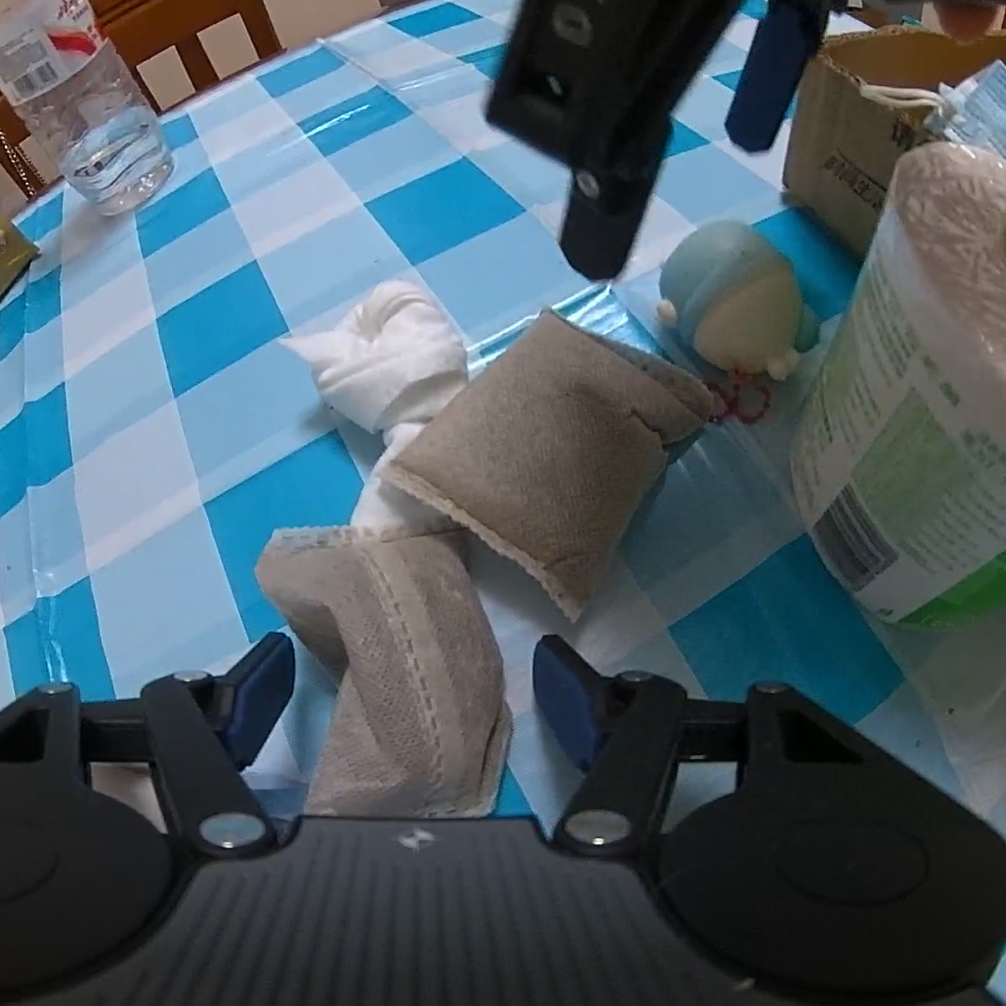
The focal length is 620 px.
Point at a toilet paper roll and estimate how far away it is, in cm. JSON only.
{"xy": [944, 426], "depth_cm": 8.5}
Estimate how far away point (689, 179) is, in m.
0.23
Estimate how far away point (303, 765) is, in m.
0.16
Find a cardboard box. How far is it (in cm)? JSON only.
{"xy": [846, 144], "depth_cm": 15.8}
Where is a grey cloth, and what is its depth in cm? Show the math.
Position in the image: (545, 456)
Opposite edges: (473, 381), (639, 502)
Size in pixels = √((639 − 473)² + (502 − 381)²) = 205 px
Actual size ≈ 5.7 cm
Distance from the camera = focal length × actual size ÷ size in pixels = 620 × 5.7 ÷ 205 = 17.2 cm
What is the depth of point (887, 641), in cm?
13.6
